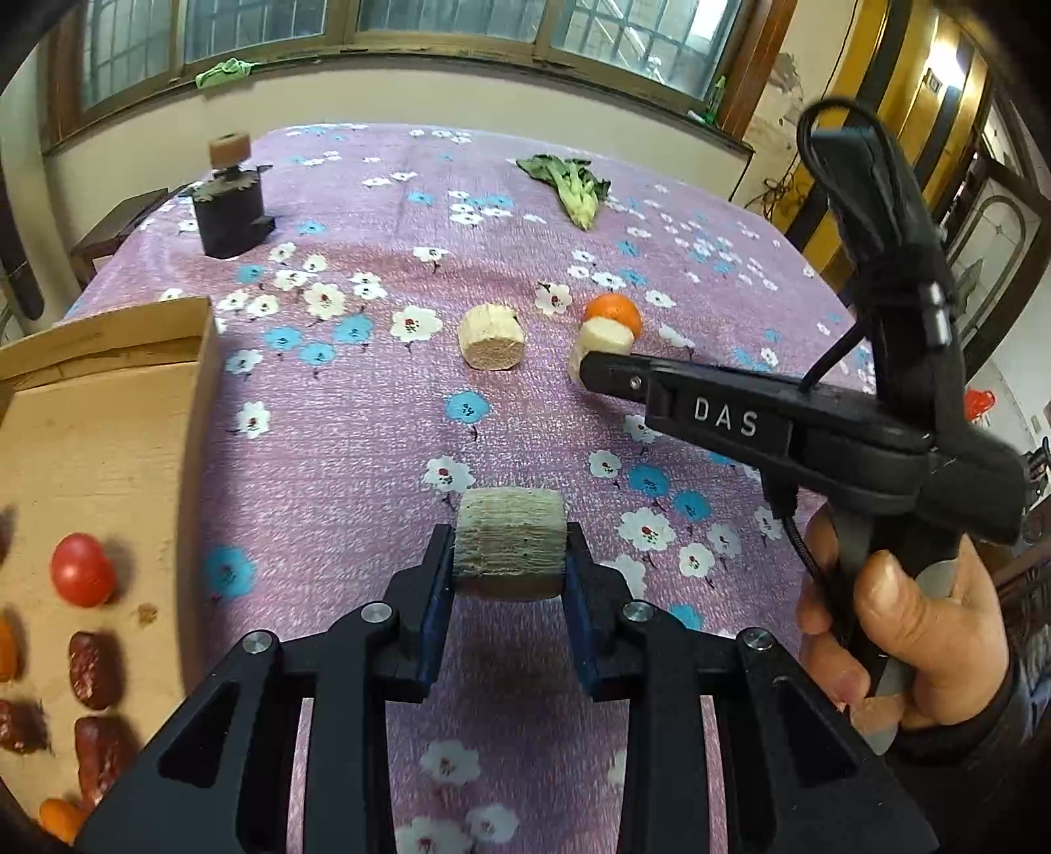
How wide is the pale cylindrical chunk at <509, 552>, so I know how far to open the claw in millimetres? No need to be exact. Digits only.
29
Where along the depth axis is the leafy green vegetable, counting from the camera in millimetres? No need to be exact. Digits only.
347
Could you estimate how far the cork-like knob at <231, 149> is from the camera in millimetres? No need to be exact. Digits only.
181
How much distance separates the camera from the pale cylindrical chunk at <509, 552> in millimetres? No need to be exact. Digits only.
102
